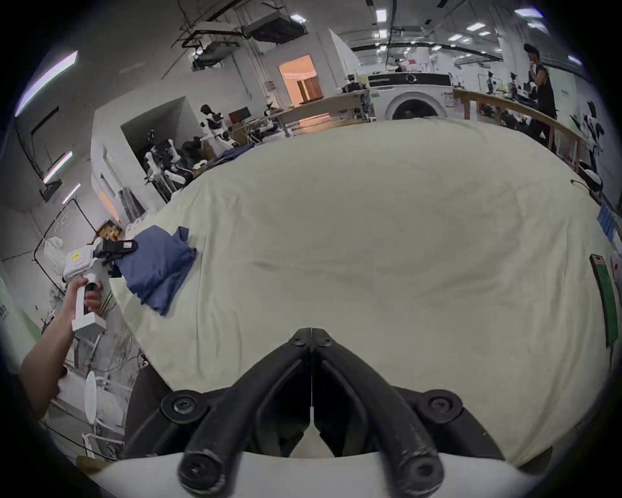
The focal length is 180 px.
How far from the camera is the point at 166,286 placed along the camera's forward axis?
10.11 inches

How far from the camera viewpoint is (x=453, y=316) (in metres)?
0.12

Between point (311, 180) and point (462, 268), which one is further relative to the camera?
point (311, 180)

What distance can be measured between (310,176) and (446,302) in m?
0.36

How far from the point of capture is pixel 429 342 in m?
0.12

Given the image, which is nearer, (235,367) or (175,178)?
(235,367)

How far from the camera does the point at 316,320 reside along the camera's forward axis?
16.5 cm

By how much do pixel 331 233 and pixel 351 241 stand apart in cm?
3.3

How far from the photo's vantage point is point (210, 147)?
395.6cm

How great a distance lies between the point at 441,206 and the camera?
215mm

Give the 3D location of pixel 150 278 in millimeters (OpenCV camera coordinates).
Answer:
(-298, 55, 253)

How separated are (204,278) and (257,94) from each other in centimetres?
656.8

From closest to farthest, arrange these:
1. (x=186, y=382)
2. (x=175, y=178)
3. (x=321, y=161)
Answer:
(x=186, y=382) → (x=321, y=161) → (x=175, y=178)

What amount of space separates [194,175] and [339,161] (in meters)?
3.11

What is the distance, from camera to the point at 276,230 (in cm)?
28.6

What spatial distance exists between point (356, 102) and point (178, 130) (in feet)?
17.91

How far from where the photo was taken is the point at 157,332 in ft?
0.69

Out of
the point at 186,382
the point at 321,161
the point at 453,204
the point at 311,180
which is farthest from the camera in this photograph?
the point at 321,161

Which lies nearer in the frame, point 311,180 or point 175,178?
point 311,180

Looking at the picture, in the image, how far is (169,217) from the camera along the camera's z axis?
598 mm

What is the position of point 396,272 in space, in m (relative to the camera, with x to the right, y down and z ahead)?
(0.086, 0.024, 0.173)

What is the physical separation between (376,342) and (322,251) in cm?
12.5

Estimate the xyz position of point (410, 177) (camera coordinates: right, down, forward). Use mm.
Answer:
(179, -130, 285)
